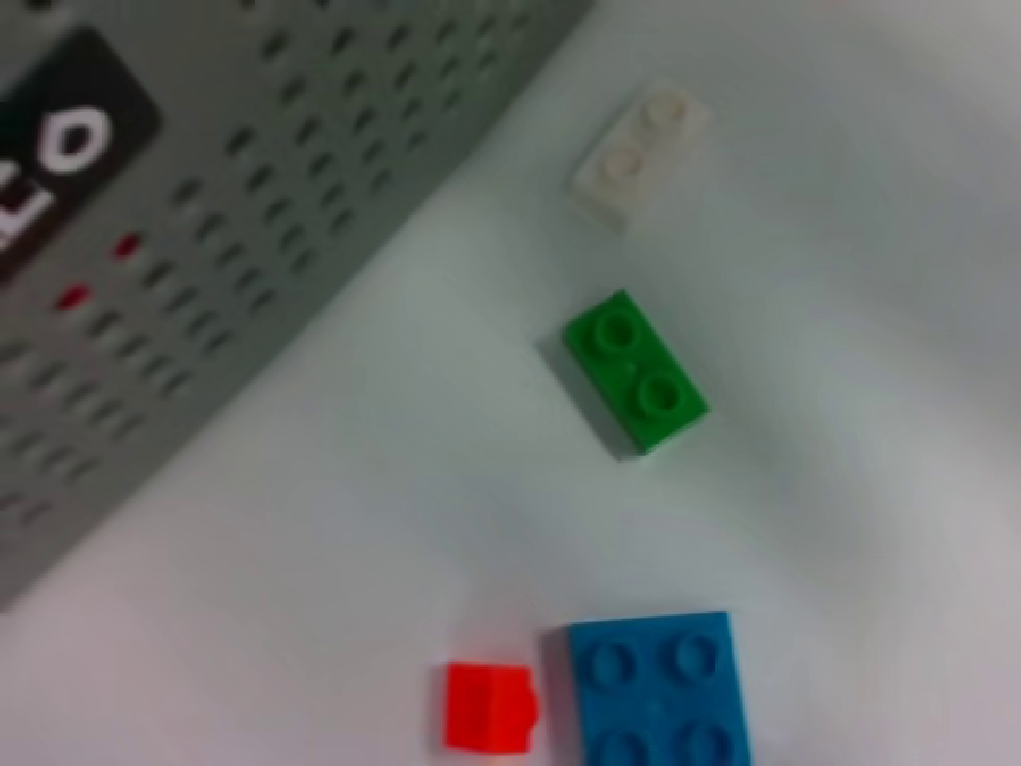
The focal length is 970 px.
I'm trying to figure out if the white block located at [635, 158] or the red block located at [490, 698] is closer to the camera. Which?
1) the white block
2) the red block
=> 2
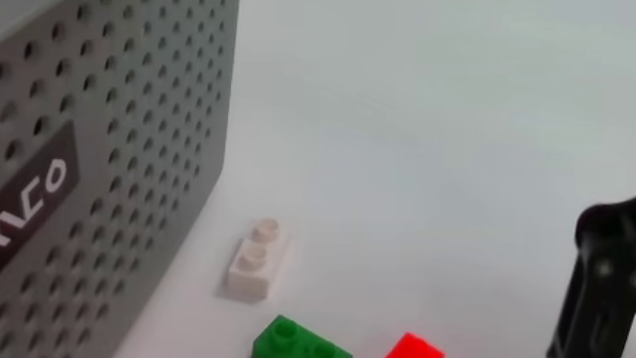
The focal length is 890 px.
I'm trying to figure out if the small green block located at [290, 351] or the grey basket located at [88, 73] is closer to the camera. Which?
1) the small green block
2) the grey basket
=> 2
